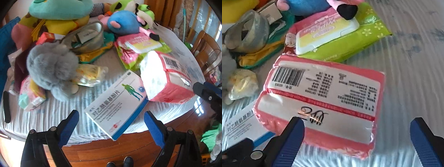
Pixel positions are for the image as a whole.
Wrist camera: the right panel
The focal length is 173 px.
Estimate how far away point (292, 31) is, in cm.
26.8
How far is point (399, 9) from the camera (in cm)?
32.2
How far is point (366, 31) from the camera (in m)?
0.222
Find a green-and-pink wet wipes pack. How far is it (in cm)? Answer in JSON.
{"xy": [333, 32], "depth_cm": 22.7}
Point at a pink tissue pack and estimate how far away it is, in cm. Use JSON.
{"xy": [322, 100], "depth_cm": 14.0}
